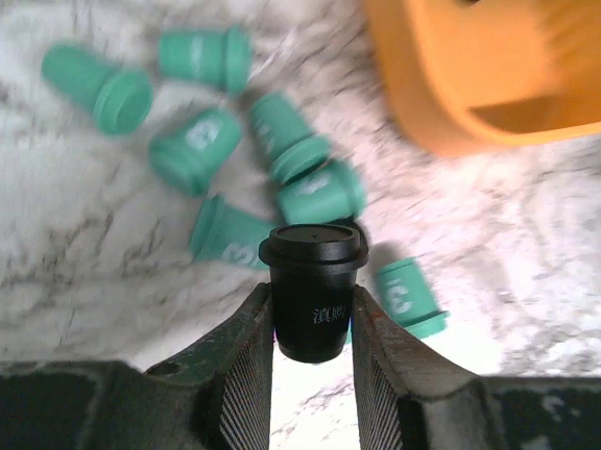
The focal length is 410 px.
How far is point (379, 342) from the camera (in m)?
0.092
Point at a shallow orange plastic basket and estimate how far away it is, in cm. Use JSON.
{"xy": [502, 71], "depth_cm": 28.7}
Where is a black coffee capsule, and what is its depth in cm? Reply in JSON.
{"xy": [314, 259], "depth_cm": 12.5}
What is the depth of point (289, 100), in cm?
22.2
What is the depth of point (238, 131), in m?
0.213
